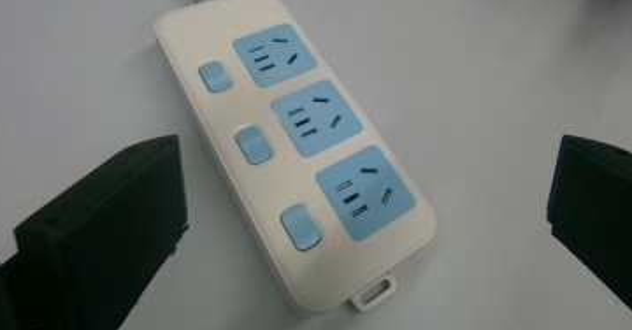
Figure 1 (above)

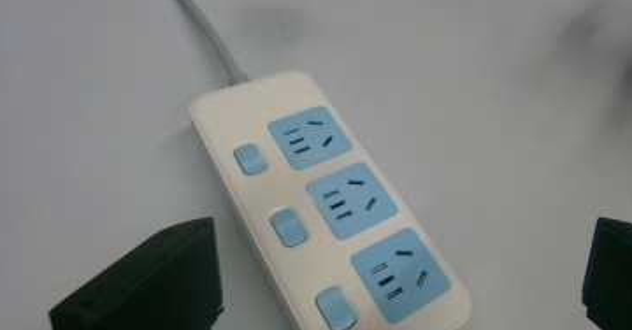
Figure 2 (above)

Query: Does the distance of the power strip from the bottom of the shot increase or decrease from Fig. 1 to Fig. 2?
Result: Decrease.
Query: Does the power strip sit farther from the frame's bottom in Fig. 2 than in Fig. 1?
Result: No.
